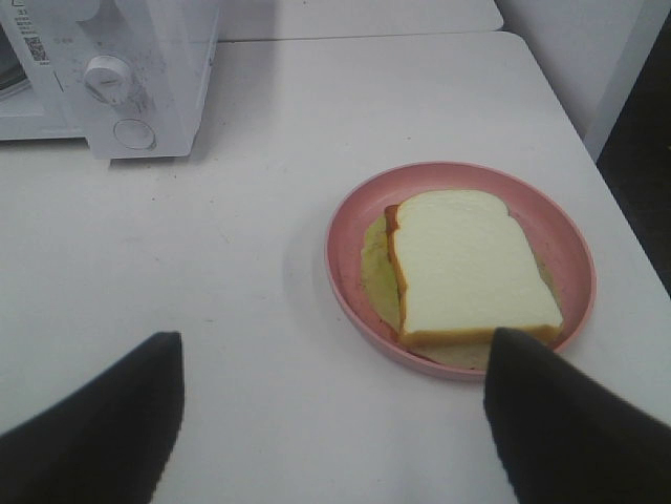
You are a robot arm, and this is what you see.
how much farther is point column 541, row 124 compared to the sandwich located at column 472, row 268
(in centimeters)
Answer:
18.6 cm.
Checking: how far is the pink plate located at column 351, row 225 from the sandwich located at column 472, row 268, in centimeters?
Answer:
11.5 cm.
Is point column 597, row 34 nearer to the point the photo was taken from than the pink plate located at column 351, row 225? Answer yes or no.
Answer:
No.
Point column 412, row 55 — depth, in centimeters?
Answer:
66.0 cm.
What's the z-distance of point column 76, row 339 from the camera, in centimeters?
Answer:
39.9 cm.
